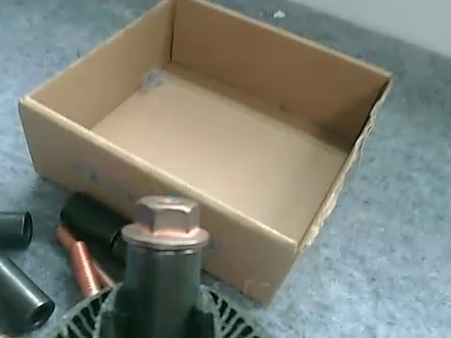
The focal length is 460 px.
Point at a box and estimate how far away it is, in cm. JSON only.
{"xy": [208, 105], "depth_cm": 32.1}
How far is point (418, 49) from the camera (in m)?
0.393
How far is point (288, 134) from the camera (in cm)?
31.1
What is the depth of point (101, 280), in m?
0.221
